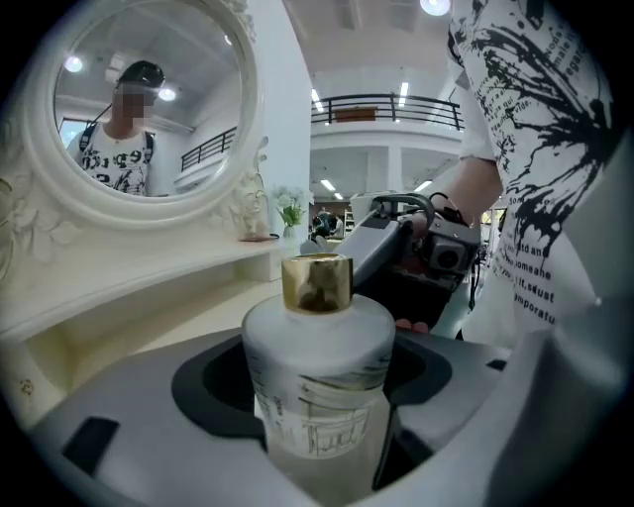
Give a pixel on a small bottle, and its distance along the optical axis in centimeters. If something is missing from the image, reply 'absent'.
Answer: (317, 386), 5.9 centimetres
Depth reading at pixel (193, 232)? Tell me briefly.
Answer: Its depth is about 24.5 centimetres.
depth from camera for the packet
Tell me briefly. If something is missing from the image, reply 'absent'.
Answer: absent
